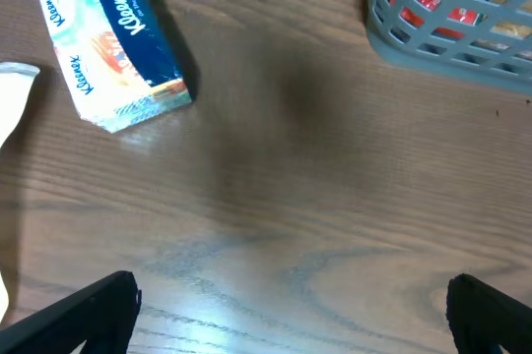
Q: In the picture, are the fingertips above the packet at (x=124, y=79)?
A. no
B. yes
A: A
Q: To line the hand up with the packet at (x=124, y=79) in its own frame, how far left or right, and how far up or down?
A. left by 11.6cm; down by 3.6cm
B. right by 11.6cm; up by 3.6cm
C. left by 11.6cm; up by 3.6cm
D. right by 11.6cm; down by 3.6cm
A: C
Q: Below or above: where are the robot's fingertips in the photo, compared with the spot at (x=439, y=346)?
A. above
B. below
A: A
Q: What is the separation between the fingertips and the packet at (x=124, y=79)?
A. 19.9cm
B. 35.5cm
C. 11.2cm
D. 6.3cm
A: A
